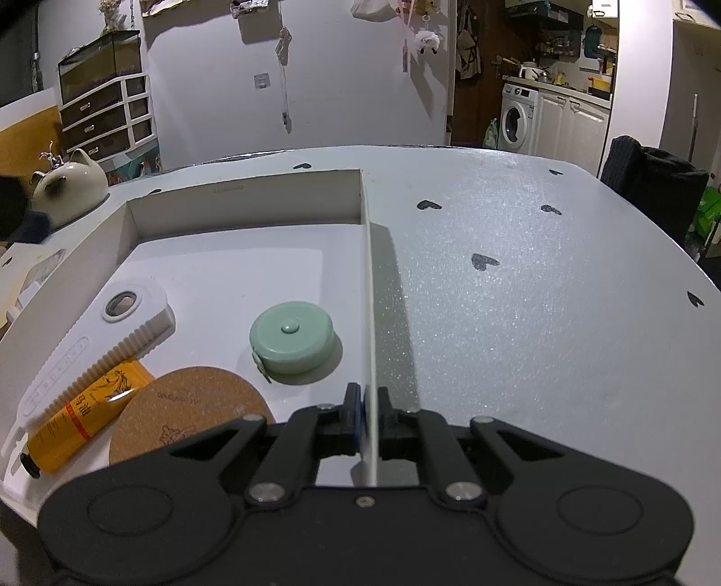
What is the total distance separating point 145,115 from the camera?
92.1cm

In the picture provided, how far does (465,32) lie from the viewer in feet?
7.315

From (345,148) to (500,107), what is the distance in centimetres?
305.1

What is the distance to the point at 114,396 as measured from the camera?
15.8 cm

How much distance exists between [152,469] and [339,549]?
0.142 feet

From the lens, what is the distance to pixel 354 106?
3.491 ft

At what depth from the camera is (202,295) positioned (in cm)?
24.5

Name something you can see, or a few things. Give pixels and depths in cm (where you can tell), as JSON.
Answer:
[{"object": "shallow white box", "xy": [368, 270]}, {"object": "cork coaster", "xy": [188, 413], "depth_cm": 15.5}, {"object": "white table", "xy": [518, 279], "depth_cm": 25.8}, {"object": "mint round tape measure", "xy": [292, 337], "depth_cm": 19.1}, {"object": "orange tube", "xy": [88, 413], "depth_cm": 14.2}, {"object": "dark chair", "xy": [652, 185]}]

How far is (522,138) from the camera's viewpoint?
2.333 meters

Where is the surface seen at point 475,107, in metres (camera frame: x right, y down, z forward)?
(1.043, -1.996, 2.709)

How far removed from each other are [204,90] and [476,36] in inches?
108.61

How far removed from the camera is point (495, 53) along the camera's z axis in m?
2.359

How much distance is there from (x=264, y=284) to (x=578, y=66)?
324.8cm

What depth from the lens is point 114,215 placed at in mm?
278

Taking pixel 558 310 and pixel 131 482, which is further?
pixel 558 310

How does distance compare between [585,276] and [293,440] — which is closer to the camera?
[293,440]

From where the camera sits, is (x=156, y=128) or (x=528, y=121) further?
(x=528, y=121)

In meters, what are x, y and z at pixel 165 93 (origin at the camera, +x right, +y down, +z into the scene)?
(-0.803, -0.868, 0.928)
